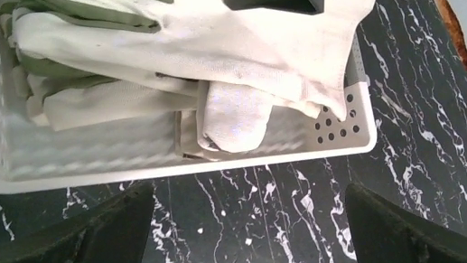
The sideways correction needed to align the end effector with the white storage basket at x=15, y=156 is 16.5 cm left.
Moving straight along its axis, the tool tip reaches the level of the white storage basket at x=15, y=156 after 7.1 cm.
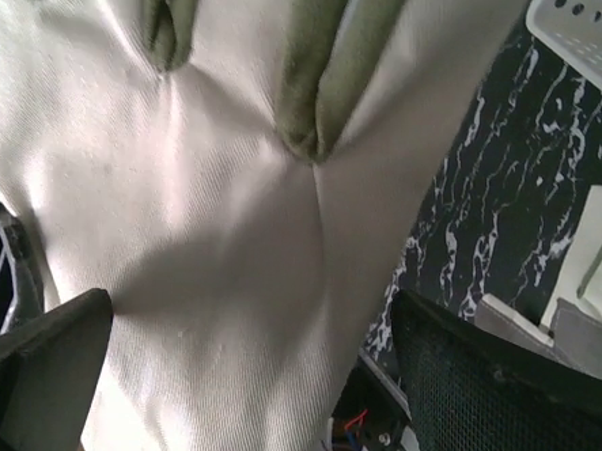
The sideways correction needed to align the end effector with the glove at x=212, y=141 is 0.9 cm left.
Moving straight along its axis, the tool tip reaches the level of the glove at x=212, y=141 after 1.4 cm.
